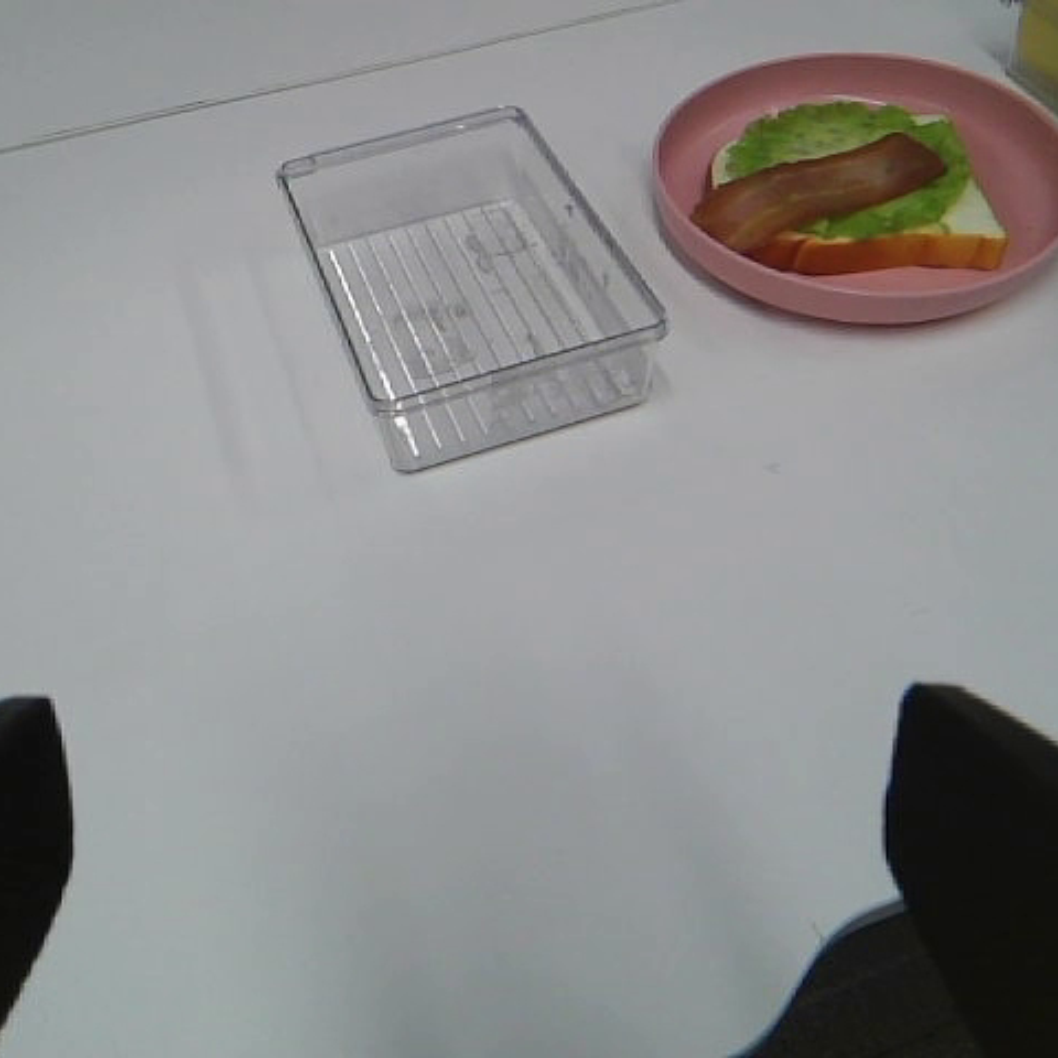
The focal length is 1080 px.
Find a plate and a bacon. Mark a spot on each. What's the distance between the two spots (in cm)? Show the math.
Plate: at (1026, 164), depth ≈ 56.6 cm
Bacon: at (785, 197), depth ≈ 53.3 cm
Difference in the image plane ≈ 13.5 cm
Depth difference = 56.6 - 53.3 = 3.3 cm
Distance = √(difference in the image plane² + depth difference²) = √(13.5² + 3.3²) = 13.9 cm
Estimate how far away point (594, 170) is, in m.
0.616
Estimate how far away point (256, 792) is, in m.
0.382
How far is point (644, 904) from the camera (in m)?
0.349
